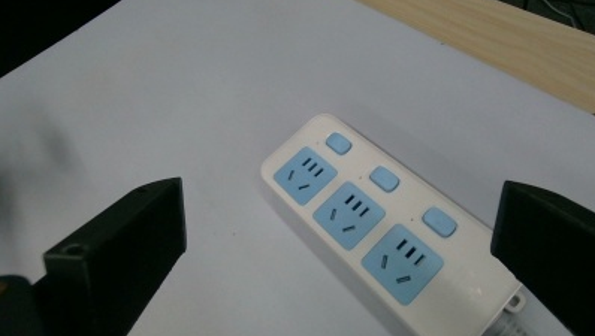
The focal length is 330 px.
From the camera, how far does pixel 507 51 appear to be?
0.289 metres

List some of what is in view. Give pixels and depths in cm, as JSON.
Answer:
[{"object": "power strip", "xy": [384, 232], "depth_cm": 19.2}]

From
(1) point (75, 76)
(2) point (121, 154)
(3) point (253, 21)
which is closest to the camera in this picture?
(2) point (121, 154)

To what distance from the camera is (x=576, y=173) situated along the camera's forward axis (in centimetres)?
20.6

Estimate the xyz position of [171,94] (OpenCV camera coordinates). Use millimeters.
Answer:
(-132, -77, 342)

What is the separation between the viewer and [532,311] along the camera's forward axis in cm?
17.7

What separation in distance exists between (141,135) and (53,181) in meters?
0.099

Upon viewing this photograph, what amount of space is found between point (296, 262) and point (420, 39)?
0.740 feet

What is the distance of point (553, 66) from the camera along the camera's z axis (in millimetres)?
271

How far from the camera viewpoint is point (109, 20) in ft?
1.459

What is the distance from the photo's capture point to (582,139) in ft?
0.707

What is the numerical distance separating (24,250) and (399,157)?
0.333 meters

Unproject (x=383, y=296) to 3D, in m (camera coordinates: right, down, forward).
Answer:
(0.047, 0.070, 0.176)

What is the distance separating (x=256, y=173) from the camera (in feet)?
0.880

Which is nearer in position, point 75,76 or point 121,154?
point 121,154

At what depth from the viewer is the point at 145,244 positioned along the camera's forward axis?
0.244 ft

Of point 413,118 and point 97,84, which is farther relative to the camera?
point 97,84

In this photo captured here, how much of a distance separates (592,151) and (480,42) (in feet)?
0.471
